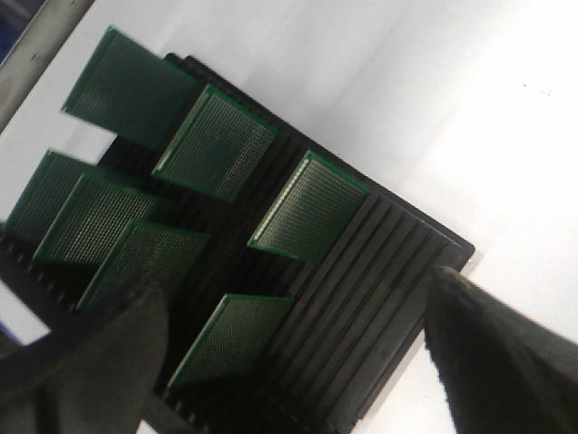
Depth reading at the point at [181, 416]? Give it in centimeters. 24.3
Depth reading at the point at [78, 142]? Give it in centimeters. 38.4
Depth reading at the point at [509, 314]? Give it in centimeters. 8.6
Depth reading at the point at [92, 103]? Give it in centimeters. 28.1
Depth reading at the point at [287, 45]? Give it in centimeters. 35.3
